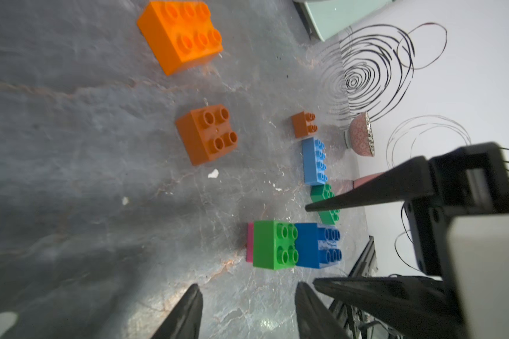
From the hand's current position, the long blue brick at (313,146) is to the right.
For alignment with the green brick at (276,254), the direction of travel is right.
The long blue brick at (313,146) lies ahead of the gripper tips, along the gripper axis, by twenty-one centimetres.
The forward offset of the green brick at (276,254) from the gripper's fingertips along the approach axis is four centimetres.
